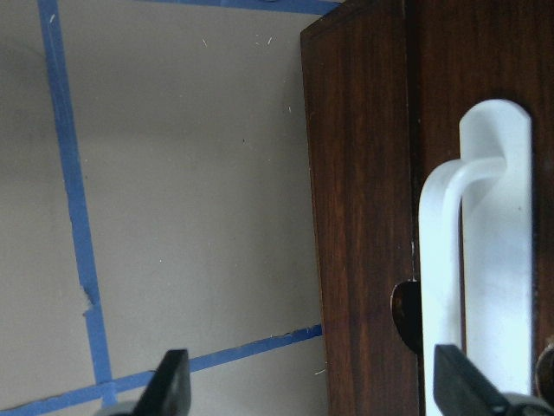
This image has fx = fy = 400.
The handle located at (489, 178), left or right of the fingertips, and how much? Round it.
About 0.07 metres right.

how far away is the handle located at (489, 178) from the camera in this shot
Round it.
I'd say 0.15 metres.

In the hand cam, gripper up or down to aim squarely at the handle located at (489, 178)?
Up from the camera's view.

